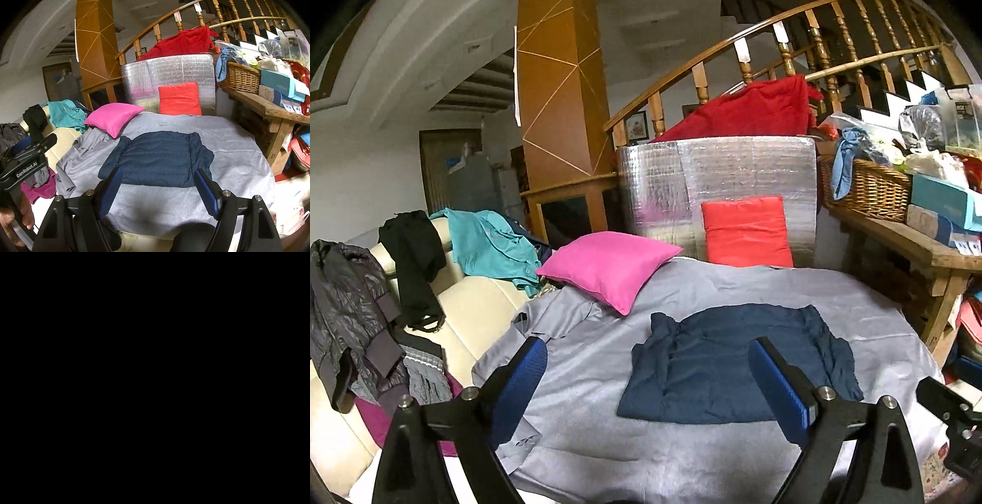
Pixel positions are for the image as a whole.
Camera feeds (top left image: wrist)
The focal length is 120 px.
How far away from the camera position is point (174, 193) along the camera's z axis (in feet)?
1.335

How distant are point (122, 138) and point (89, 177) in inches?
11.56

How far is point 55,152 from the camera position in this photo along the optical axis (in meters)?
0.637

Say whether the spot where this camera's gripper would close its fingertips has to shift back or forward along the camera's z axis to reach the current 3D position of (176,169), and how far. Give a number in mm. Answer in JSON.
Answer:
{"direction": "forward", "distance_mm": 314}

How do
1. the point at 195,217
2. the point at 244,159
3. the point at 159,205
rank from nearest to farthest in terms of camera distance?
1. the point at 195,217
2. the point at 159,205
3. the point at 244,159

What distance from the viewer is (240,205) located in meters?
0.063

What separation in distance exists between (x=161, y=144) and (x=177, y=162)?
13.5 centimetres

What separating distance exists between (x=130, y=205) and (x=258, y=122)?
3.660ft

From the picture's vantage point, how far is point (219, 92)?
1085 mm

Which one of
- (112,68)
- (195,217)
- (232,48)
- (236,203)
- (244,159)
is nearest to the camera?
(236,203)

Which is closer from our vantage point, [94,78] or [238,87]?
[238,87]

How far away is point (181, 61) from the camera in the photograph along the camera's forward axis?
1009 mm

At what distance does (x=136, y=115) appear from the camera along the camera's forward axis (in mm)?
1019

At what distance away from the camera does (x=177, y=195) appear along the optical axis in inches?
15.72

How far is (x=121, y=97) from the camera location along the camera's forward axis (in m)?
1.308

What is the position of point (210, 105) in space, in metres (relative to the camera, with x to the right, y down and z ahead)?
(0.583, -0.343, 1.174)

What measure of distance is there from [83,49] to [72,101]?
0.630m

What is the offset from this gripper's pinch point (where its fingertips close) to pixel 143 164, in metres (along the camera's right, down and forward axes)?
(-0.058, 0.076, 0.347)

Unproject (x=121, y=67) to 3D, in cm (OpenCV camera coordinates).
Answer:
(-40.0, -79.1, 115.7)

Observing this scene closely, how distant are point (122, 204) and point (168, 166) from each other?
0.802ft

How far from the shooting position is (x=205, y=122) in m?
0.872

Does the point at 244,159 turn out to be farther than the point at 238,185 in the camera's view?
Yes

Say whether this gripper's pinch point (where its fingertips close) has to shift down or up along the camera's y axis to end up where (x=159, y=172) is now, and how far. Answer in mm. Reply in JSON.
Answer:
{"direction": "down", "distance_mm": 98}

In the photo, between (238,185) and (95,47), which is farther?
(95,47)

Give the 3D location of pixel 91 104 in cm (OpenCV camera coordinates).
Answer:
(-79.1, -39.6, 126.8)

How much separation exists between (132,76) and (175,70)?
47.0 cm

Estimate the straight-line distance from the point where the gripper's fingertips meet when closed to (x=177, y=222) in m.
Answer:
0.332
